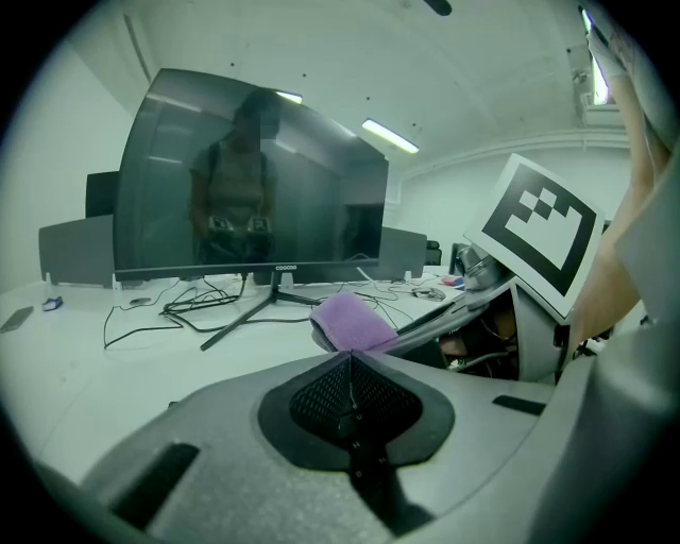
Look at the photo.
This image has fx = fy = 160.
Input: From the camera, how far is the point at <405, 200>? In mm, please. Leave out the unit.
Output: 3590
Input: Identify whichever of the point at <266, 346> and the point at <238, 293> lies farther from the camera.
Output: point at <238, 293>
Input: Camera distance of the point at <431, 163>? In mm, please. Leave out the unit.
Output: 2849
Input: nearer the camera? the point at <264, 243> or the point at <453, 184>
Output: point at <264, 243>
